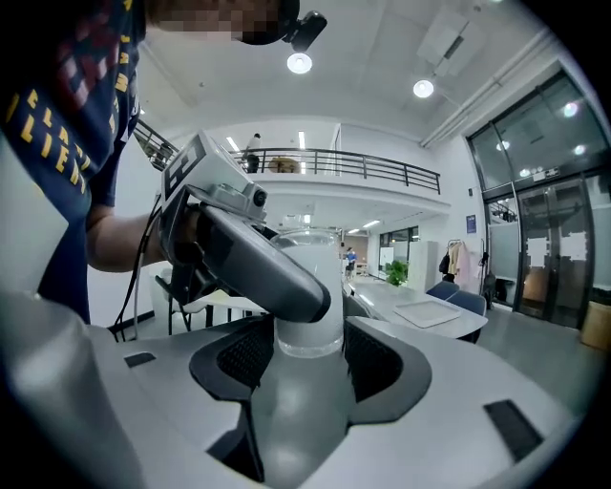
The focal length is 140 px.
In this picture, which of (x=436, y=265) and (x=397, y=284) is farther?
(x=436, y=265)

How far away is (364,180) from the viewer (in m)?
3.066

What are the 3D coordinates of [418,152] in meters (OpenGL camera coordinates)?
(3.697, 3.079, -3.513)

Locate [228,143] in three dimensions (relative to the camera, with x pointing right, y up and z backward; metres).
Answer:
(-3.402, 4.490, -5.087)

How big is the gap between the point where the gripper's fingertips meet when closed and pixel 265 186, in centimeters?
345.5

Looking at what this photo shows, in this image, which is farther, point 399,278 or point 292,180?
point 292,180

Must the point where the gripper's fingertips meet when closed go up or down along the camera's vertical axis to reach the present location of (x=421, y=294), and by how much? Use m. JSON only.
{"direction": "down", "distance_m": 0.393}

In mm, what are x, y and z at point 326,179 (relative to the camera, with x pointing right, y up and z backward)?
(447, 1505, -3050)

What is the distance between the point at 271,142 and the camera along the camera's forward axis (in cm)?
528.6

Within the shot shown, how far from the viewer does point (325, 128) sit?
14.559ft

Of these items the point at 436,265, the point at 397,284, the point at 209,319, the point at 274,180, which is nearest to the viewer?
the point at 209,319

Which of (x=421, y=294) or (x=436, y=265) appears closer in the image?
(x=421, y=294)

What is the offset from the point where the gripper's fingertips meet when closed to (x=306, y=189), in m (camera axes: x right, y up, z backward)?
(0.025, 1.328, -3.022)

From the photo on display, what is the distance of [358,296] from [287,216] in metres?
2.431

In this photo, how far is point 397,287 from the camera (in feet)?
3.460

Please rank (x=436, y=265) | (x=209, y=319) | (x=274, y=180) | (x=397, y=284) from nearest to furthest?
(x=209, y=319), (x=397, y=284), (x=274, y=180), (x=436, y=265)

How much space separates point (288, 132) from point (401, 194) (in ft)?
15.318

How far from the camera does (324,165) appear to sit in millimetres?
3512

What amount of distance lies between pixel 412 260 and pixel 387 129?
432.2cm

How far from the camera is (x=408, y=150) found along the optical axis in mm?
3518

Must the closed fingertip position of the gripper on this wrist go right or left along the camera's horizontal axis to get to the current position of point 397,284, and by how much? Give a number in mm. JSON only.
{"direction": "right", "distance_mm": 766}

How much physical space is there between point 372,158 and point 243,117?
3919 millimetres

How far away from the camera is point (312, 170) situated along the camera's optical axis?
3.611m

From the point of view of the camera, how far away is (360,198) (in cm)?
315.0

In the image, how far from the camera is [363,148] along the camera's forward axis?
11.508ft

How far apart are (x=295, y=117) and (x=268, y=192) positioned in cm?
256.3

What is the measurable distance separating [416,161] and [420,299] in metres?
4.767
